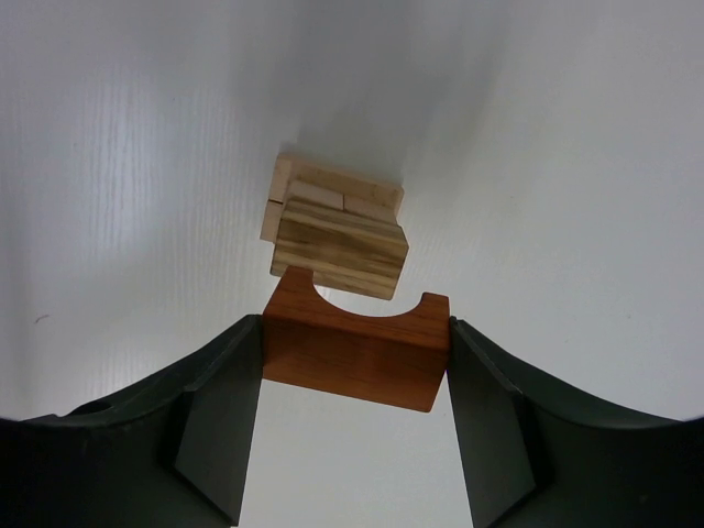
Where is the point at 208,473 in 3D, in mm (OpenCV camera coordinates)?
(-33, 44, 93)

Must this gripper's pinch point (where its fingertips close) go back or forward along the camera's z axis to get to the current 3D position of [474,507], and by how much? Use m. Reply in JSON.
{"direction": "back", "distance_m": 0.038}

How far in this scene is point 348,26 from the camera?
0.226 metres

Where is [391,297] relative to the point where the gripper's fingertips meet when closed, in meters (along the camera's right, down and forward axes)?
(0.018, -0.008, 0.059)

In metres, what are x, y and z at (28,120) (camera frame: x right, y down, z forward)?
(-0.185, -0.083, 0.238)

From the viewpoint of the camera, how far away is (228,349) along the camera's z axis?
0.113 metres

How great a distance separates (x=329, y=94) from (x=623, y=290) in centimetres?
23.5

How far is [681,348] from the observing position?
31.8 cm

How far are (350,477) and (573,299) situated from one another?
0.226 meters

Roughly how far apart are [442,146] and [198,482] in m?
0.217

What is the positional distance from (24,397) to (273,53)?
0.301 metres

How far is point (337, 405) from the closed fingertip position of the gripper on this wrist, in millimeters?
195

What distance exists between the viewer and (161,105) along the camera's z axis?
0.779 ft

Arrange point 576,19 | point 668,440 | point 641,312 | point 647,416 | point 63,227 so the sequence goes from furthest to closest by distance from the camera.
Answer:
point 641,312, point 63,227, point 576,19, point 647,416, point 668,440

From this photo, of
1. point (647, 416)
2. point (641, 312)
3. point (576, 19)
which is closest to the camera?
point (647, 416)

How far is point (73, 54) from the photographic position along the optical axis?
0.226m

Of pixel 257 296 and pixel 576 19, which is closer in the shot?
pixel 576 19

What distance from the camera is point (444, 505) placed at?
37.7 cm

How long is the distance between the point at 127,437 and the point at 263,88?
0.706 ft

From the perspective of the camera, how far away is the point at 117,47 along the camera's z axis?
0.740 ft

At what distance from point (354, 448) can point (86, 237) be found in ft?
0.805

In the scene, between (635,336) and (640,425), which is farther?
(635,336)

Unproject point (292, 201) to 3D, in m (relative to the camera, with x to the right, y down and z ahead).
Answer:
(-0.033, -0.032, 0.208)

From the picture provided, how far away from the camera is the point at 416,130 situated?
248mm

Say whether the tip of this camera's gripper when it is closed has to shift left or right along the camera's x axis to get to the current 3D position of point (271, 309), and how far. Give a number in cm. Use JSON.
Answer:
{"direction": "left", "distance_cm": 2.6}

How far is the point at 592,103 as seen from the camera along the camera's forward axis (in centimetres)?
24.6

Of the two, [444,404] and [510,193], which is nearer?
[510,193]
